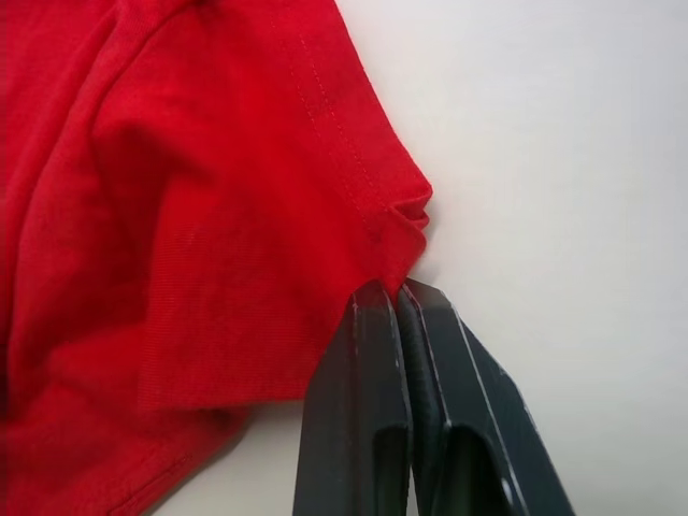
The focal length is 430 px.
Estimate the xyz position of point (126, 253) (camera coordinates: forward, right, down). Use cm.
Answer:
(10.9, -5.7, -0.1)

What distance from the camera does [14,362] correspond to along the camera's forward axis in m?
0.110

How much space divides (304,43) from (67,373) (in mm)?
109

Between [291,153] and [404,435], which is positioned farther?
[291,153]

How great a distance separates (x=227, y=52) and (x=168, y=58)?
0.017 m

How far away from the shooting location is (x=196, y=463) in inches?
4.03

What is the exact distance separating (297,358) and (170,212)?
0.154 ft

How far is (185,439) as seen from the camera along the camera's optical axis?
0.332ft

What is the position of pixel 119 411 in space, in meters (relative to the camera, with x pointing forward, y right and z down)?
(0.101, -0.054, 0.037)

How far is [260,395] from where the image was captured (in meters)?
0.092

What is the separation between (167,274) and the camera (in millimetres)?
98

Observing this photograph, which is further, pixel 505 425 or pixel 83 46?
pixel 83 46

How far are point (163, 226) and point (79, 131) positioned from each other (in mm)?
39

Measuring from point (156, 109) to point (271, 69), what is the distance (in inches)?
1.28

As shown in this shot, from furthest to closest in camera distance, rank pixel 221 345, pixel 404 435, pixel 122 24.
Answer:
pixel 122 24 → pixel 221 345 → pixel 404 435

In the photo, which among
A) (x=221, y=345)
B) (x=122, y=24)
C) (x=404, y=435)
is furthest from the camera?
(x=122, y=24)

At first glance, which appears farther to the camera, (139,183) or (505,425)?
(139,183)

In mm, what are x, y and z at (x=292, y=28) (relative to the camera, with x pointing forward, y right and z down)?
(121, -15, -66)

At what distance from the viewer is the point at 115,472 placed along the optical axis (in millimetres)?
101

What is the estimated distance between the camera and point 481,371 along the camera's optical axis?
64mm

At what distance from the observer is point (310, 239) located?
100 millimetres

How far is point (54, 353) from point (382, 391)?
0.094m

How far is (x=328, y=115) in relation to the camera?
0.110 metres
